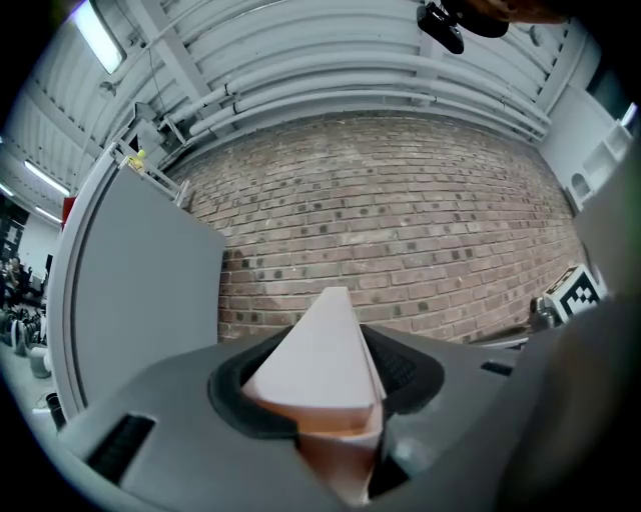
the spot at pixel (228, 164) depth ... 35.1 in
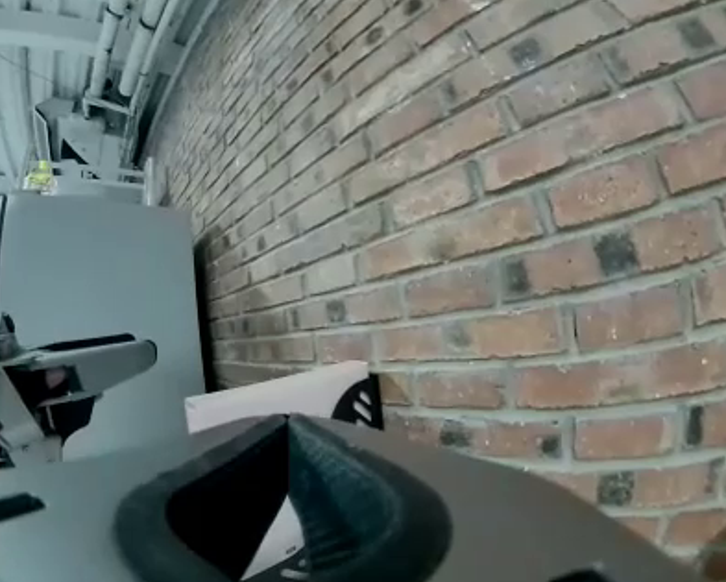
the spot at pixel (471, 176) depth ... 12.3 in
